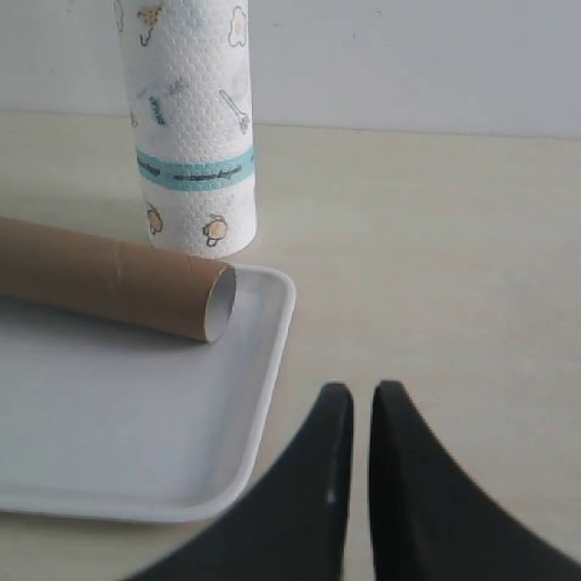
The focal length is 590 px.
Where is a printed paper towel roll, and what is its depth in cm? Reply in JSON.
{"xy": [183, 47], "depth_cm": 36.3}
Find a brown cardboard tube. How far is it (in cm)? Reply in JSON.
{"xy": [174, 293], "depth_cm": 35.1}
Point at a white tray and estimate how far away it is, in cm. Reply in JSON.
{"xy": [116, 423], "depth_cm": 32.2}
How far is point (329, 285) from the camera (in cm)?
43.2
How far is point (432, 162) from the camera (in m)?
0.61
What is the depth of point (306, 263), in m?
0.45
